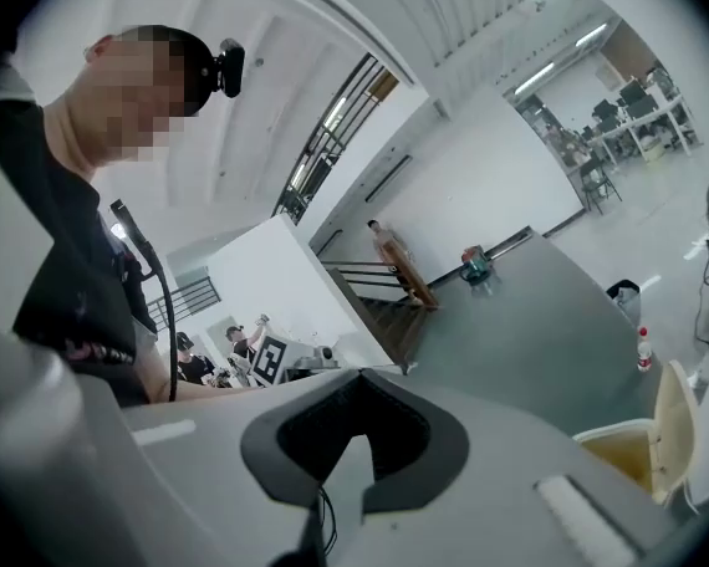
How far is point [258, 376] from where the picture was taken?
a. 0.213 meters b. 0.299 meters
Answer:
a. 0.213 meters
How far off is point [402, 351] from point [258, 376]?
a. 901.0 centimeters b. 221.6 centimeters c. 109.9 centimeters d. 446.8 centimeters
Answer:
b. 221.6 centimeters
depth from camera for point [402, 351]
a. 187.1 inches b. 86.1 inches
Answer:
b. 86.1 inches
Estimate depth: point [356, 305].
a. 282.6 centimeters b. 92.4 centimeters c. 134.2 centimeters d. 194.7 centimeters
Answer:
d. 194.7 centimeters
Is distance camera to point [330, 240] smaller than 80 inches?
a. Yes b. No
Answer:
b. No
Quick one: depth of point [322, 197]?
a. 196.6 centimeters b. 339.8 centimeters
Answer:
b. 339.8 centimeters
